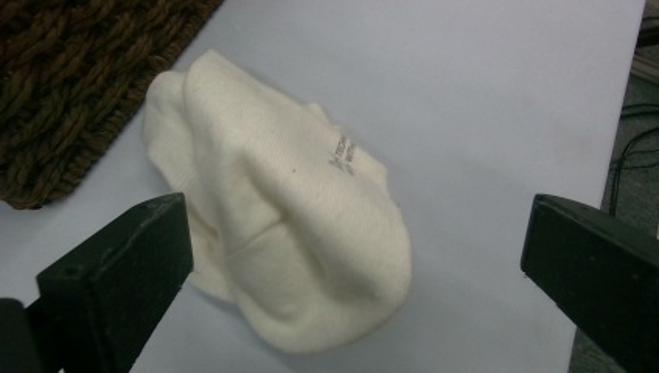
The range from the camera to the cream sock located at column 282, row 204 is 91 millimeters.
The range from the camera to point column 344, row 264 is 87 millimeters.
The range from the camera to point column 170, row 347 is 121 millimeters.
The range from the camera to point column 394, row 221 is 93 millimeters.
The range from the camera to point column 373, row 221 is 90 millimeters.
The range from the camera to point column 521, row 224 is 140 millimeters.
